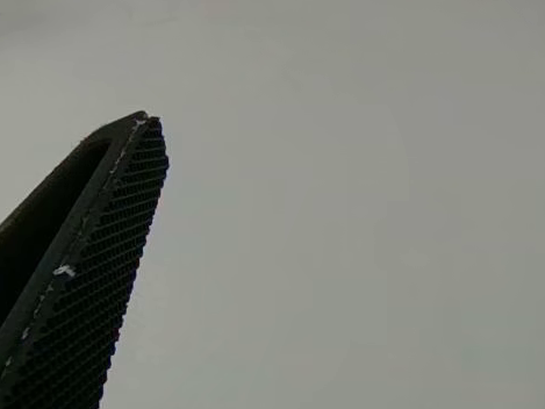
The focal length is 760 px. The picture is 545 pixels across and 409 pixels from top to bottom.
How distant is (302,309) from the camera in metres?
0.282

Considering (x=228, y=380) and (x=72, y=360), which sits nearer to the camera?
(x=72, y=360)

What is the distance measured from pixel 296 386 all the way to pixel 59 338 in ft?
0.577

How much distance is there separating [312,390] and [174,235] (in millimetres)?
99

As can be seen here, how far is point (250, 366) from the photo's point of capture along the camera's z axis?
267 millimetres

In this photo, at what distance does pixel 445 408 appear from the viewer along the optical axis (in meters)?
0.242

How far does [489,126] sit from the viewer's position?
1.149 ft

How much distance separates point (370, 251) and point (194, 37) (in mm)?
206

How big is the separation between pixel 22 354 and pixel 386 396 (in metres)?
0.183

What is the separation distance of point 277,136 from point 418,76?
0.085 metres

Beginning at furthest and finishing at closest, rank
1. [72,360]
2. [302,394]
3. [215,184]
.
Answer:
[215,184] → [302,394] → [72,360]

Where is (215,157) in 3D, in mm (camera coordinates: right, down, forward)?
(-25, -22, 360)

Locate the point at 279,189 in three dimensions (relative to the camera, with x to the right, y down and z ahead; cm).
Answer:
(0.4, -0.7, 33.6)

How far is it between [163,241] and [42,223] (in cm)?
21.9

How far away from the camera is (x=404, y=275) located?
287 millimetres

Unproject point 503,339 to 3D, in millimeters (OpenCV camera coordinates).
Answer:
(81, 47, 258)

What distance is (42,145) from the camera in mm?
385

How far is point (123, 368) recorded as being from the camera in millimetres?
275

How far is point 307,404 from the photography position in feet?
0.827

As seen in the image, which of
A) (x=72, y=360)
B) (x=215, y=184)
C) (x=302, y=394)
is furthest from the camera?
(x=215, y=184)

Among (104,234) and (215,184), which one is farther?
(215,184)

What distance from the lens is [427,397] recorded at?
0.809 feet

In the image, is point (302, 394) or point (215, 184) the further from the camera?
point (215, 184)
